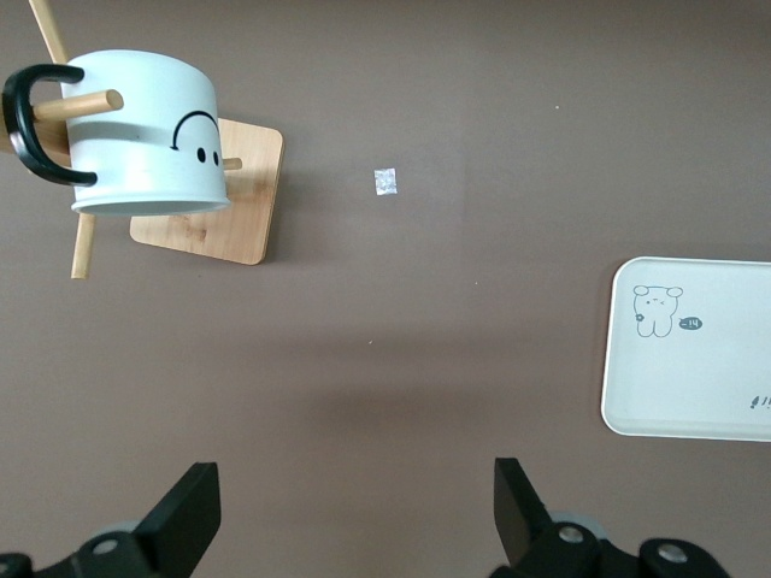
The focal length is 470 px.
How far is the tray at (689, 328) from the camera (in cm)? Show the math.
Actual size ≈ 22.1 cm
Edges: (685, 437), (693, 259)
Size in pixels = √((693 - 685)² + (437 - 259)²) = 178 px
Depth = focal length × actual size / size in pixels = 470 × 22.1 / 178 = 58.4 cm
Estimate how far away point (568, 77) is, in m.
0.54
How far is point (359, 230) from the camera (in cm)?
56.0
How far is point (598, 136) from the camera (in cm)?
54.4
